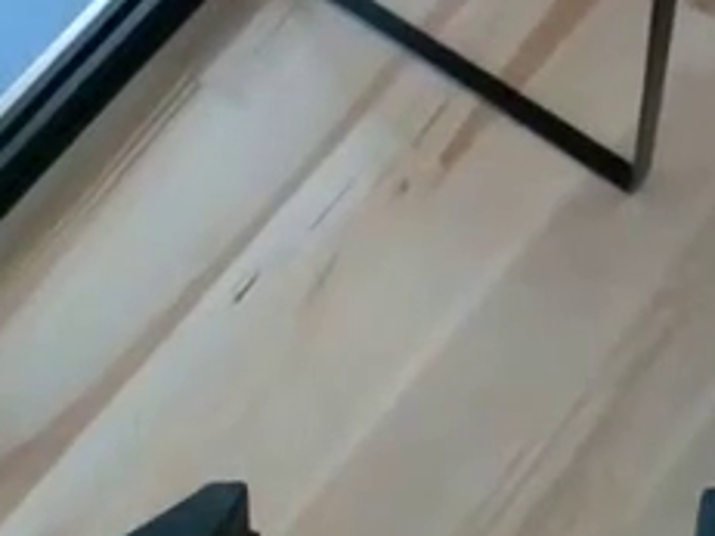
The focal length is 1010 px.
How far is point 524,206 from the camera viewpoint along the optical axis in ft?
1.247

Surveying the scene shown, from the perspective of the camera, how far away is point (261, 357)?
0.377m

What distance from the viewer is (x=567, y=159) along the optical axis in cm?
38.4

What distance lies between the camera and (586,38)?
40.3cm

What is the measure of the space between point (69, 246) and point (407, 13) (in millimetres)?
168

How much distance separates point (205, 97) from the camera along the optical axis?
16.87 inches

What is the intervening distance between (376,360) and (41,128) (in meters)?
0.173

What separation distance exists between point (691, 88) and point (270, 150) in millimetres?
166

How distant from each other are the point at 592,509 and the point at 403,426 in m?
0.072

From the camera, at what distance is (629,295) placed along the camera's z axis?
0.358 m

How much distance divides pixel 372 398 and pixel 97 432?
0.106 m

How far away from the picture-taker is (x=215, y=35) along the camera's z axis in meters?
0.440

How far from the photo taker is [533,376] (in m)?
0.353

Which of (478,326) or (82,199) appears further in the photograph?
(82,199)

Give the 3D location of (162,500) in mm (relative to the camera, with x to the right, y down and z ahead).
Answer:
(-70, 85, 362)

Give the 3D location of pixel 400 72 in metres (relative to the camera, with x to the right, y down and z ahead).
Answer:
(0.018, -0.078, 0.414)

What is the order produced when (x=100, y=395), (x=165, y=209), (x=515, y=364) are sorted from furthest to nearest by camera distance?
1. (x=165, y=209)
2. (x=100, y=395)
3. (x=515, y=364)

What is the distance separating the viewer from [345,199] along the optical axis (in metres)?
0.396

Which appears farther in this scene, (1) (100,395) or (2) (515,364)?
(1) (100,395)

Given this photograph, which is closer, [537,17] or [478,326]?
[478,326]

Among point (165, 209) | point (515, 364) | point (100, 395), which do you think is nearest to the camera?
point (515, 364)

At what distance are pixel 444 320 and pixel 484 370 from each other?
2.4 centimetres

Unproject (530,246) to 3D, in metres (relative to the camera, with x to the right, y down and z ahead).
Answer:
(0.065, -0.008, 0.373)
